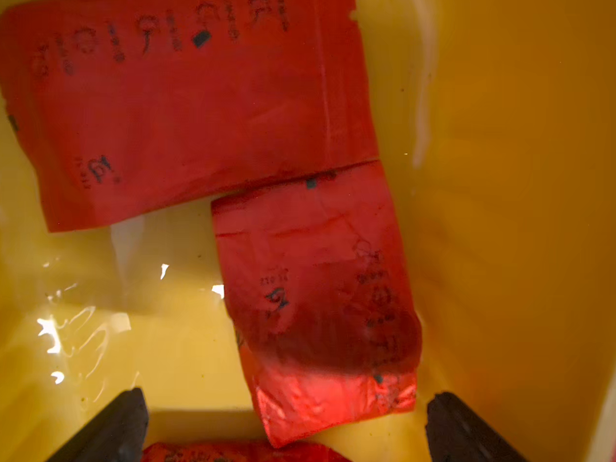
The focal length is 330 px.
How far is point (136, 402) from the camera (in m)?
0.091
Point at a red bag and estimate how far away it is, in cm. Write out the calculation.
Location: (186, 87)
Opposite edges: (12, 124), (363, 55)
Apparent size = sqrt((363 - 12)^2 + (124 - 55)^2) = 358 px
Physical size: about 9.7 cm
Distance from the camera = focal length * physical size / apparent size = 330 * 9.7 / 358 = 8.9 cm
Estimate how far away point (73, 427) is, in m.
0.131
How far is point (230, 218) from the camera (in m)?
0.095
